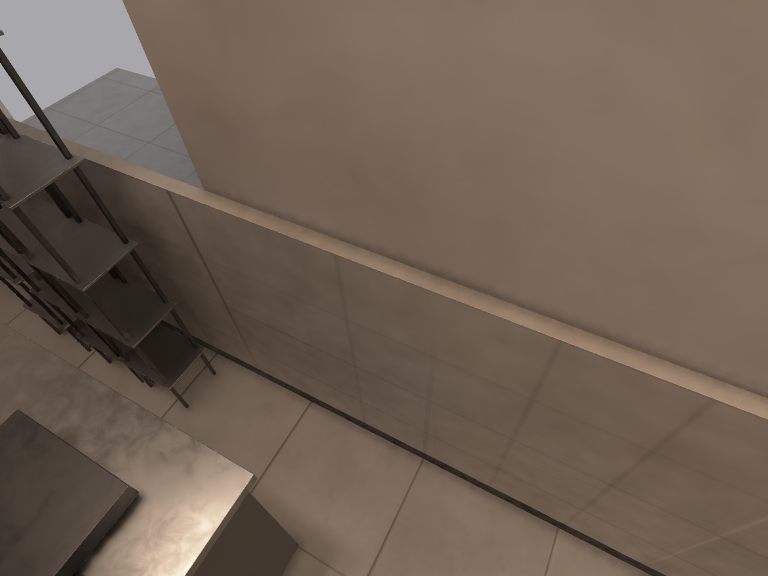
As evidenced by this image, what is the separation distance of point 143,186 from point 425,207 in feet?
3.23

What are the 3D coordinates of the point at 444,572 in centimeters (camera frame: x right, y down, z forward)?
(23.4, 110.0, 178.9)

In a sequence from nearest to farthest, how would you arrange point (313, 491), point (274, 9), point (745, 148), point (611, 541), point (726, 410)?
point (745, 148), point (274, 9), point (726, 410), point (611, 541), point (313, 491)

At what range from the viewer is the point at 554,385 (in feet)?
3.83

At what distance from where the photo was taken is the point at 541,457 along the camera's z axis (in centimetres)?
149.1

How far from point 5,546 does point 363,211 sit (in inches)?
43.98

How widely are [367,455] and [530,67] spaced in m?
1.78

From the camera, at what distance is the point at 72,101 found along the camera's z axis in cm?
413.8

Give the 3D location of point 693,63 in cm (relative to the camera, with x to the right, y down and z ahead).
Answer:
(39.7, -28.8, 59.4)

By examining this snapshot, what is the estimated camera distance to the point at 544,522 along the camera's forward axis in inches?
74.22

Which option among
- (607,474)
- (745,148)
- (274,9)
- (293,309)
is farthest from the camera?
(293,309)

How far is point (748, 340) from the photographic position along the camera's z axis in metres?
0.85

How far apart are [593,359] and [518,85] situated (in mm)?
617

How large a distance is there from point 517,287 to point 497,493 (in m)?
1.23

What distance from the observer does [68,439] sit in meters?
1.26

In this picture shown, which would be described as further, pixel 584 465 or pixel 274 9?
pixel 584 465

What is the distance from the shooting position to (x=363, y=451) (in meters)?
2.09

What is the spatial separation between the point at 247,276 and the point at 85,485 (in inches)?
29.03

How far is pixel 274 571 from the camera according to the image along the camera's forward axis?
1704mm

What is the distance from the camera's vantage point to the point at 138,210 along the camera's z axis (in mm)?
1621

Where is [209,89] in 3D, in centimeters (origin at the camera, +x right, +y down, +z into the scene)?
(-40.4, -45.9, 107.1)

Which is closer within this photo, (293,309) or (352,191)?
(352,191)

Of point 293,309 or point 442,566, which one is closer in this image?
point 293,309
